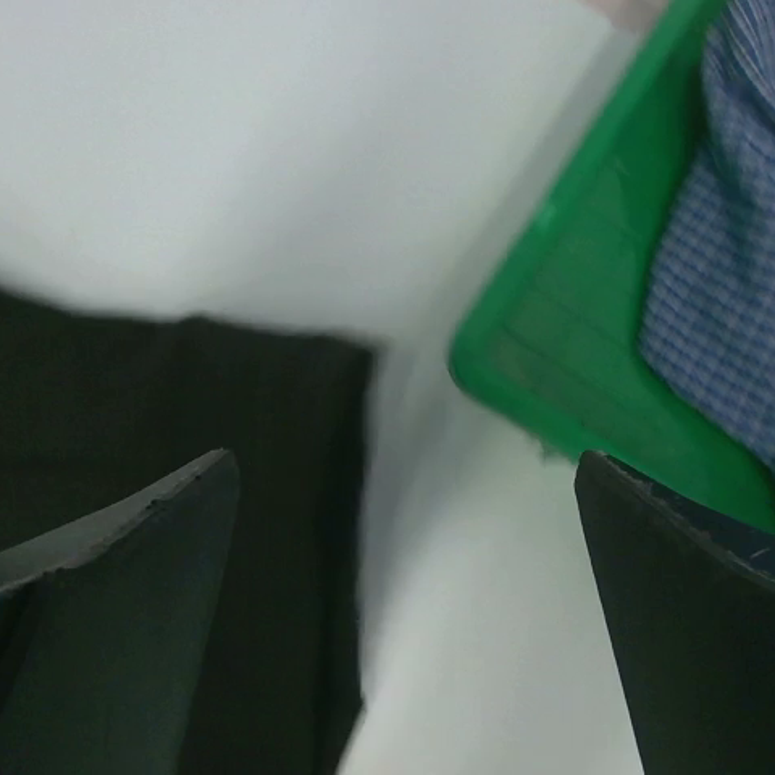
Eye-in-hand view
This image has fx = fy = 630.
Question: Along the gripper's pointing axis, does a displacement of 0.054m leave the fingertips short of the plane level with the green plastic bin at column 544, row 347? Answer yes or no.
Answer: Yes.

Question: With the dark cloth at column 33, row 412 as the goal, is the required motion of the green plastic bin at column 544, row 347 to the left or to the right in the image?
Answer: left

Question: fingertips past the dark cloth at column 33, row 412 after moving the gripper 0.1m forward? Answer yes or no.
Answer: Yes.

